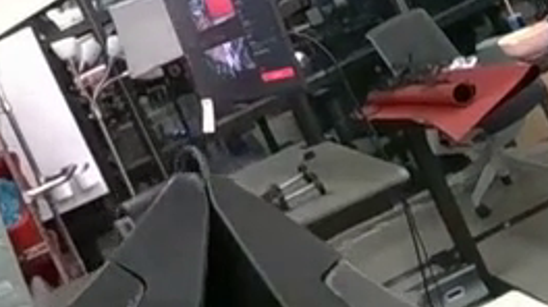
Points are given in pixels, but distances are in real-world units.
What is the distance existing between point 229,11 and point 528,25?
1.81m

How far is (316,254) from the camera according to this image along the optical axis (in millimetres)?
79

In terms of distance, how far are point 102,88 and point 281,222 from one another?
331.7 centimetres

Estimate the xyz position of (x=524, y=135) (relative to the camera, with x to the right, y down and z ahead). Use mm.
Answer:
(1257, -105, 3762)

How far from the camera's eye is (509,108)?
11.327 feet

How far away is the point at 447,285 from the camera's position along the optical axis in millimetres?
2837

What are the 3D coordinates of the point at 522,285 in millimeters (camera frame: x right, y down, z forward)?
(883, 472, 2727)

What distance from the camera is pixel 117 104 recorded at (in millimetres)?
3386

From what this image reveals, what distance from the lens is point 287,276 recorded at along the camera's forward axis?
0.241ft

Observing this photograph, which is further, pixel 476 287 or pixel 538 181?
pixel 538 181

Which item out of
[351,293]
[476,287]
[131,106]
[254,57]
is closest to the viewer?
[351,293]

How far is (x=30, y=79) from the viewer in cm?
280.2

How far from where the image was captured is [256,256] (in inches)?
3.09

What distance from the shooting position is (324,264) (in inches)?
3.02

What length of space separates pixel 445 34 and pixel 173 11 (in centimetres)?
224.2

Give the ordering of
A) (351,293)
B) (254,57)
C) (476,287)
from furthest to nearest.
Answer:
1. (476,287)
2. (254,57)
3. (351,293)

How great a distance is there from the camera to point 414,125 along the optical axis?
2.52 m

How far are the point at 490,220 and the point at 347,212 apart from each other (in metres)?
2.35

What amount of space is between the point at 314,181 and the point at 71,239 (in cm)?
165.7

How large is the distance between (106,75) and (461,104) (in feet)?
5.64

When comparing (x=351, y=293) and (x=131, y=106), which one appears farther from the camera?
(x=131, y=106)

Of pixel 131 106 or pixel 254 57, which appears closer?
pixel 254 57

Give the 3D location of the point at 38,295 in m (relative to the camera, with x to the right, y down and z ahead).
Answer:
(-0.810, 0.492, 2.264)
